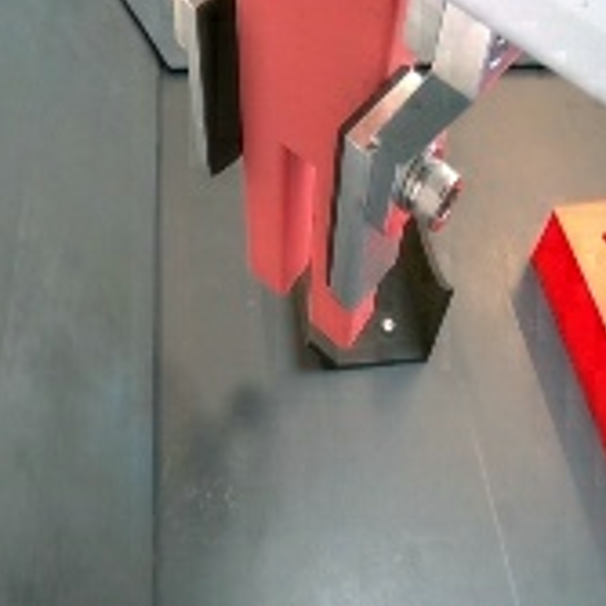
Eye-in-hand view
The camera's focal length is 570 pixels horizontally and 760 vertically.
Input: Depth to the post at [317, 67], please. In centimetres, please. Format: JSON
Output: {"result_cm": 11}
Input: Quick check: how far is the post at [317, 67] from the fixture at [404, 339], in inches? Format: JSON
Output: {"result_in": 15}
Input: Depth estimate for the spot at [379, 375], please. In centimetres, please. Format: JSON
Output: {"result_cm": 47}
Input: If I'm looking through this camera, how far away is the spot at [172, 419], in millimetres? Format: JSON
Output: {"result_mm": 434}
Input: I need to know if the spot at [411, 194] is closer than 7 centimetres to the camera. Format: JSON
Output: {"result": false}
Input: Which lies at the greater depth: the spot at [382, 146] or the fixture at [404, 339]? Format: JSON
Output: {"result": "fixture at [404, 339]"}
